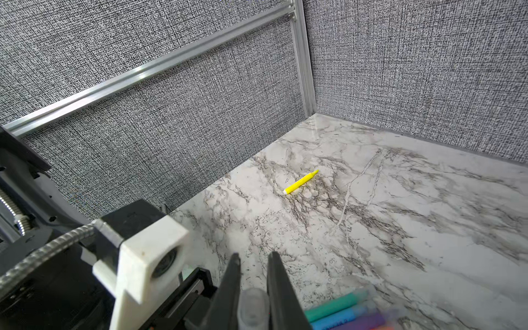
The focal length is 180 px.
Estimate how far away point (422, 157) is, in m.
0.466
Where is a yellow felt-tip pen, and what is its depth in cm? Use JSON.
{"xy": [308, 175], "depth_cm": 53.2}
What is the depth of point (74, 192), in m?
0.535
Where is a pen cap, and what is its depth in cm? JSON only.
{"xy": [253, 300], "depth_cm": 7.3}
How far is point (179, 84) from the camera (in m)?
0.577
